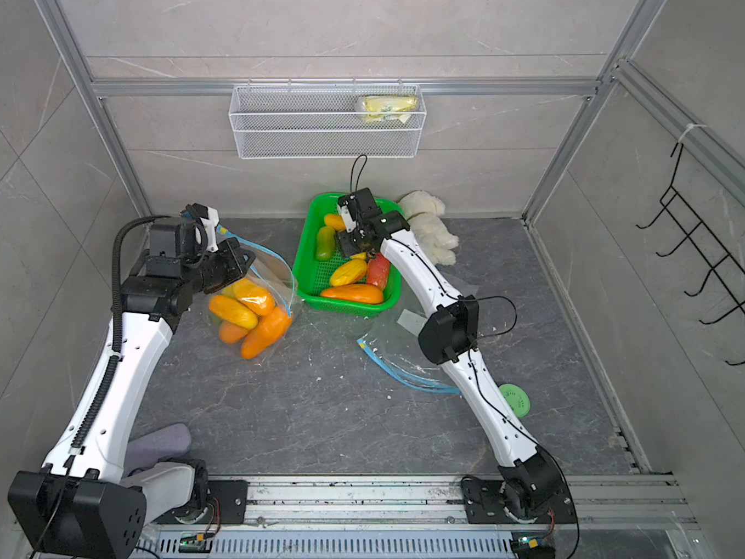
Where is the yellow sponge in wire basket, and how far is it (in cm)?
(374, 107), 86.9 cm
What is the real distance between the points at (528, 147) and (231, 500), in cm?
110.3
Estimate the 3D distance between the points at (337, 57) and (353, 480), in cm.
89.2
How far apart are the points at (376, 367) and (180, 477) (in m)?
0.45
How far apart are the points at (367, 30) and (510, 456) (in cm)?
86.3
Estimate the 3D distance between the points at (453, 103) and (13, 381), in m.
1.11
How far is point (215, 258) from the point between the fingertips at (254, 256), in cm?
11.5
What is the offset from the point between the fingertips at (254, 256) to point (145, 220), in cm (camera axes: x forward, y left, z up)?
-15.7, 13.7, 5.6
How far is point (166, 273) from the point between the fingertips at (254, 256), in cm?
21.9
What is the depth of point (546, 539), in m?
0.72
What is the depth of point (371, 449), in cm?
81.6
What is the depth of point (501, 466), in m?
0.69
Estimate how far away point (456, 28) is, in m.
0.85
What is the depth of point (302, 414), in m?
0.86
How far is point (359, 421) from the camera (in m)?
0.85
